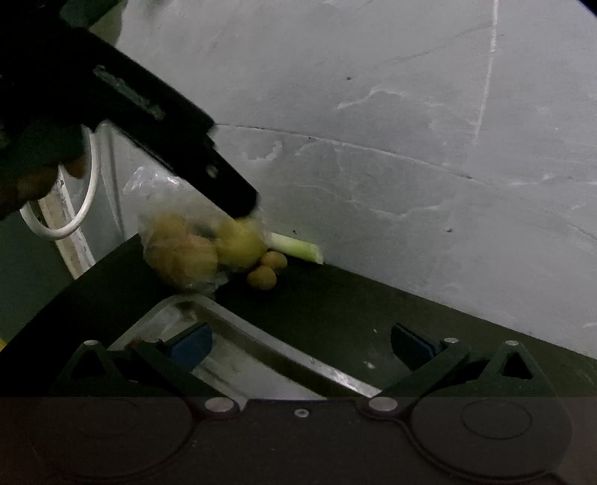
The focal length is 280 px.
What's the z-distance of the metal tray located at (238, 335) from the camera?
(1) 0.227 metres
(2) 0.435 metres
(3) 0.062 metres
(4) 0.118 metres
(1)
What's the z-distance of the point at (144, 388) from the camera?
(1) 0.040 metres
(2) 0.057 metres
(2)
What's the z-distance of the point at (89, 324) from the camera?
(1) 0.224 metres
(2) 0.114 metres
(1)
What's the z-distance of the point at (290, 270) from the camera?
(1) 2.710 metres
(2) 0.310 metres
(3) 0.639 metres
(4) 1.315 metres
(2)
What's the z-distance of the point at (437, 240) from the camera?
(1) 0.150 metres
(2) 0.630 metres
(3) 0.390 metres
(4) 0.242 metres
(4)
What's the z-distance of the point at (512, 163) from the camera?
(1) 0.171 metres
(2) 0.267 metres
(1)
